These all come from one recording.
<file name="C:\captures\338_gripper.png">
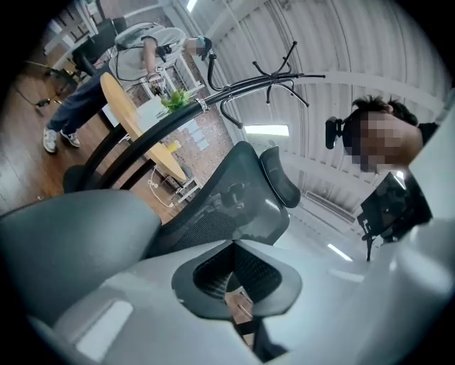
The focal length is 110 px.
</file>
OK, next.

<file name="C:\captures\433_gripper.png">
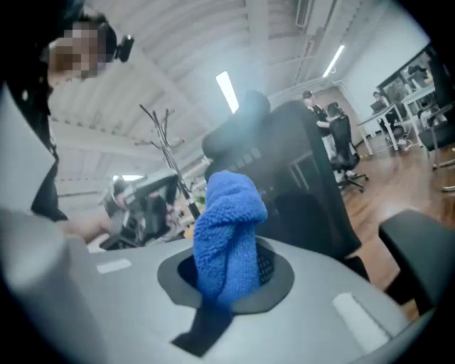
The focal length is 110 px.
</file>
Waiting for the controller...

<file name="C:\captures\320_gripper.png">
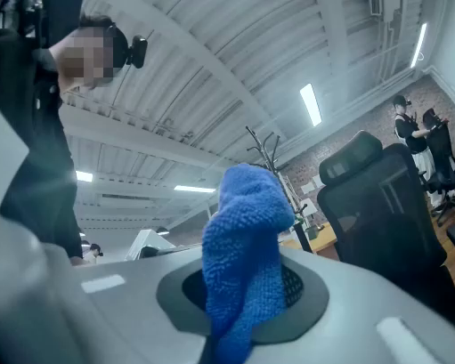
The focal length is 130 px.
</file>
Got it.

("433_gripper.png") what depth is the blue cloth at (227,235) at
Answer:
~0.2 feet
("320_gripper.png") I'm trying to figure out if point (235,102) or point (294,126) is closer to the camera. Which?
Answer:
Point (235,102)
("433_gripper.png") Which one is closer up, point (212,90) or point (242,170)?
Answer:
Point (242,170)
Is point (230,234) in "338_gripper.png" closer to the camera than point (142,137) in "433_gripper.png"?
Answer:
Yes
